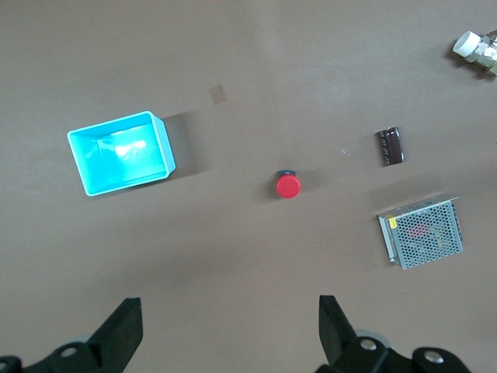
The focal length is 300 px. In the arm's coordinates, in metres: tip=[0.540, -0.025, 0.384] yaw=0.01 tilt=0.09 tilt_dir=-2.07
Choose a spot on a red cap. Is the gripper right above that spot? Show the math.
Red cap: at (289, 183)
Going straight down, the gripper lands at: (254, 187)
Offset right in the picture: about 0.057 m
Offset up in the picture: about 0.018 m
Picture right, in the arm's axes = (cos(yaw), sin(yaw)) = (cos(0.01), sin(0.01)) = (1.000, 0.010)
Picture up, in the arm's axes = (-sin(yaw), cos(yaw)) = (-0.010, 1.000)
Move = offset right * picture right + offset up * picture up = 0.057 * (1.000, 0.010) + 0.018 * (-0.010, 1.000) = (0.057, 0.019) m
New position = tip + move = (0.540, -0.025) + (0.057, 0.019) = (0.597, -0.006) m
Length of the move = sqrt(0.057^2 + 0.019^2) = 0.060 m
Lined up (within 0.02 m)? 0.060 >= 0.02, so no
